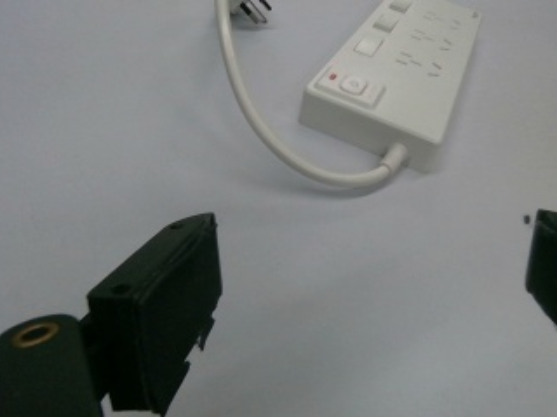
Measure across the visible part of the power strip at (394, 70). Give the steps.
Physical span: about 8.2 cm
Endpoints: (340, 50), (456, 93)
Span in the image = sqrt((456 - 340)^2 + (93 - 50)^2) = 124 px
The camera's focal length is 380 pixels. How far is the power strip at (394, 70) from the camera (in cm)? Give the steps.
Depth = focal length * physical span / span in the image = 380 * 8.2 / 124 = 25.1 cm
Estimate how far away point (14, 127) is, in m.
0.196
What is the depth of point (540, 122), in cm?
29.1
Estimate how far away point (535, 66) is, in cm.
35.3
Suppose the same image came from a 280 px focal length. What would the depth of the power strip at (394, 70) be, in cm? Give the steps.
Depth = focal length * physical span / span in the image = 280 * 8.2 / 124 = 18.5 cm
